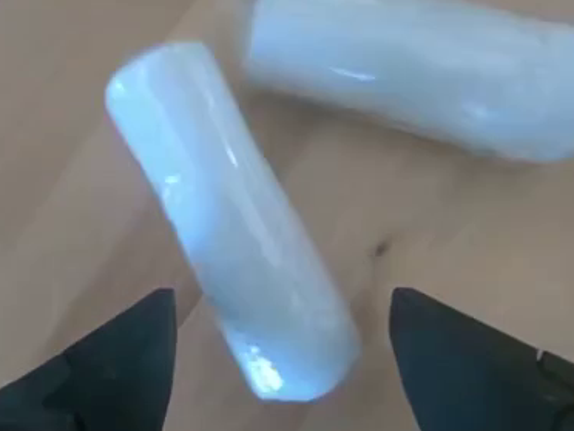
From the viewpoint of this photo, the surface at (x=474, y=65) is 10.4 cm away.
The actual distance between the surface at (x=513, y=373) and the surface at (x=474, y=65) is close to 6.1 cm.
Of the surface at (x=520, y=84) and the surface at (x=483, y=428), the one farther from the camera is the surface at (x=520, y=84).
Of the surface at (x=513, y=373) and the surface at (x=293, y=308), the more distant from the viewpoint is the surface at (x=293, y=308).
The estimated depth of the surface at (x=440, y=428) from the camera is 8.8 cm.
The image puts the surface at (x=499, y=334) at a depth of 8.7 cm.
